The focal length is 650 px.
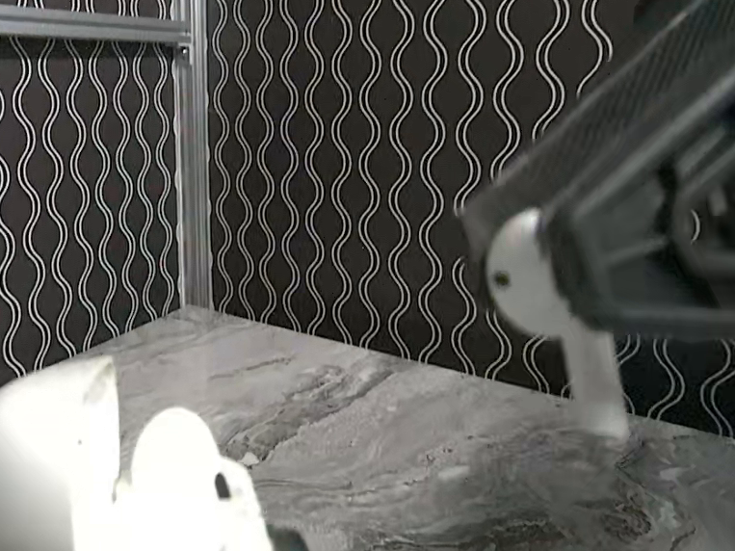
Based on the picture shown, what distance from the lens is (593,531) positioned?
0.569 meters

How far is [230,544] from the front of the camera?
0.250ft

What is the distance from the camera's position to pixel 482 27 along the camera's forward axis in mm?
769

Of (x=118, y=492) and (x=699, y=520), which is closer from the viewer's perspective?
(x=118, y=492)

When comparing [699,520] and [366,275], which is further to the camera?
[366,275]

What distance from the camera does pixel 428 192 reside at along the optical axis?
2.768 feet

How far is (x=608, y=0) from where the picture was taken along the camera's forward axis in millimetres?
713

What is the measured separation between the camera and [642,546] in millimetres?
560

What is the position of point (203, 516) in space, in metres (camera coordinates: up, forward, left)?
(-0.027, 0.078, 0.020)

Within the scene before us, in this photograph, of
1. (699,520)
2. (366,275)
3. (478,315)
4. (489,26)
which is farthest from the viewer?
(366,275)

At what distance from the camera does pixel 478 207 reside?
0.344 feet

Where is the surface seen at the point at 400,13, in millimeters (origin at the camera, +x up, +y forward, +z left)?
(304, 804, -35)

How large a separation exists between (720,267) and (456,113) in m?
0.737

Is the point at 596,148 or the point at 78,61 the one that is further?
the point at 78,61

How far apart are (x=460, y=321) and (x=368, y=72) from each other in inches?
12.36

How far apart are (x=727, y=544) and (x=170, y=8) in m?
0.842

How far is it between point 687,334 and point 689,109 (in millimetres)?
26

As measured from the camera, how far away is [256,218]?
3.189 ft

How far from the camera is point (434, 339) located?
890 mm

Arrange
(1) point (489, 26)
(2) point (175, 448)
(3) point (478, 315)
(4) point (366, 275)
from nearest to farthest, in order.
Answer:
(2) point (175, 448), (1) point (489, 26), (3) point (478, 315), (4) point (366, 275)

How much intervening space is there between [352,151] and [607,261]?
80.5 centimetres

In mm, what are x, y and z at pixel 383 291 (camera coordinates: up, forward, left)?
(-15, 906, -12)

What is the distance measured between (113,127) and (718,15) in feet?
2.760
